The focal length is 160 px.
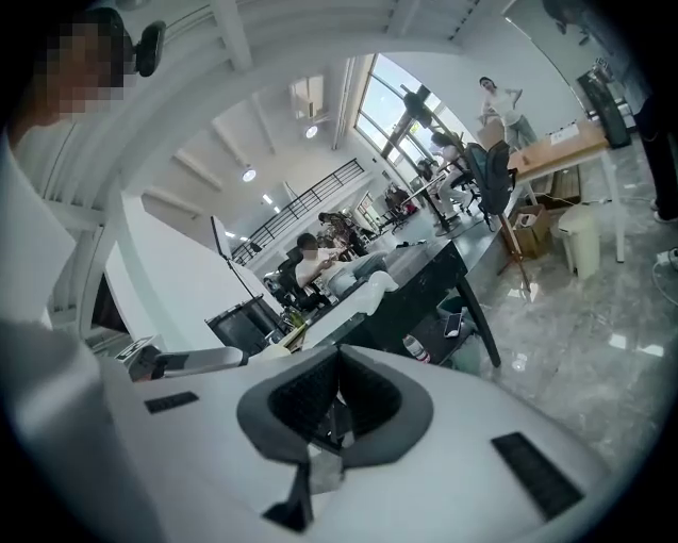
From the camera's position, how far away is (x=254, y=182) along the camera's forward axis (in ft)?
17.923

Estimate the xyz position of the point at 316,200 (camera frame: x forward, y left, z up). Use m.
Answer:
(6.188, 0.911, 2.885)

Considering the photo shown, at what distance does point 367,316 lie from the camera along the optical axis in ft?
1.649

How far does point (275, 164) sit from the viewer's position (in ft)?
17.782

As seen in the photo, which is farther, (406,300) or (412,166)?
(412,166)

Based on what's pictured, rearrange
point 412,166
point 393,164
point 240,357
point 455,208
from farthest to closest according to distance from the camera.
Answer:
1. point 393,164
2. point 412,166
3. point 455,208
4. point 240,357

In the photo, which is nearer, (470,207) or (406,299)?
(406,299)

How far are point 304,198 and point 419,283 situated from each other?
6681 millimetres

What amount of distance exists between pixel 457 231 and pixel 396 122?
427.4 centimetres

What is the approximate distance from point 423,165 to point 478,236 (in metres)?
2.047

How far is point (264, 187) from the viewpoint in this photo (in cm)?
574.2

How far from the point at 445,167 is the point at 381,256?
1967 millimetres

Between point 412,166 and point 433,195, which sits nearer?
point 433,195

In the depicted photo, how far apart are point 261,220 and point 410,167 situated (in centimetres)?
624.3

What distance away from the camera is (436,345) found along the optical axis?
0.735 meters

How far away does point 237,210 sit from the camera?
5730 millimetres

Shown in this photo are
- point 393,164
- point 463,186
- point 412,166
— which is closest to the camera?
point 463,186

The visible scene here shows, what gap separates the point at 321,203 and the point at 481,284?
5.974m

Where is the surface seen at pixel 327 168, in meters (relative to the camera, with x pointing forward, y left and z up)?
(6.139, 0.499, 4.378)

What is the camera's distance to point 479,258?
3.691 ft

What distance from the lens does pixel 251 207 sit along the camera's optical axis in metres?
5.920

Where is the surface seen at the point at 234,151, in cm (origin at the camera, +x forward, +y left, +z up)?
(424.9, 366.9, 419.6)

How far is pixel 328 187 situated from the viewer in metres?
6.202
